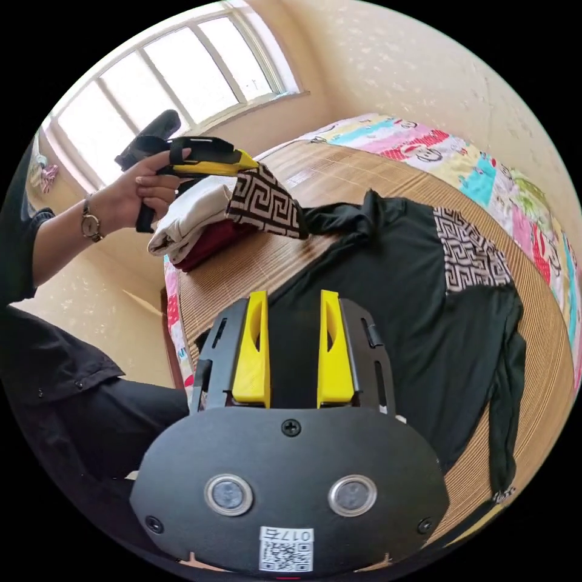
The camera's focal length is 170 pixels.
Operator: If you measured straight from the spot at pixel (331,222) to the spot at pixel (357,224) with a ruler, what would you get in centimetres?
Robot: 5.8
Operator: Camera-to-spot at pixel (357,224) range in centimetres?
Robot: 31.5
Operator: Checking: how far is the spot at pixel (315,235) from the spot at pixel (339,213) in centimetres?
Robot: 7.9
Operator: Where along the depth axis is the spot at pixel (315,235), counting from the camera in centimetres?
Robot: 35.8
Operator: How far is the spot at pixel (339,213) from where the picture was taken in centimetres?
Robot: 35.1
